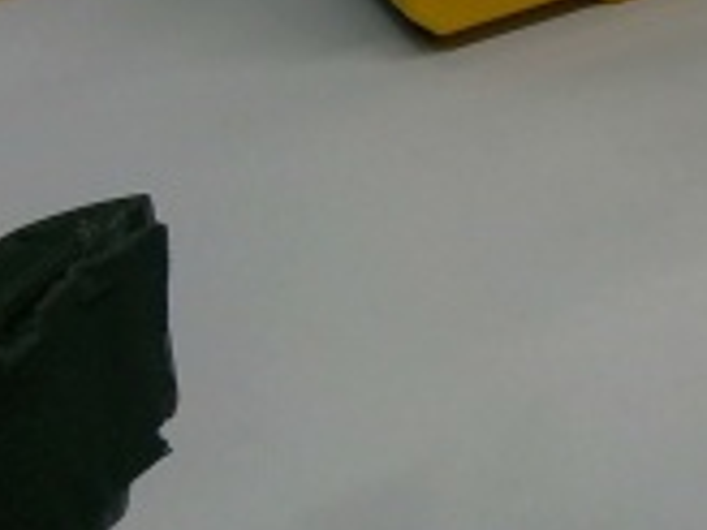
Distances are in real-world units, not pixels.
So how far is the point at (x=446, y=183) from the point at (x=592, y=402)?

They're about 3.5 in apart.

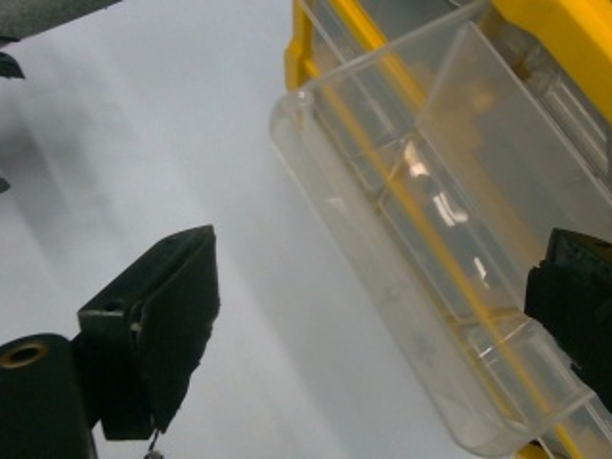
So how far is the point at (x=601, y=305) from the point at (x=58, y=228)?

They're about 18.0 in apart.

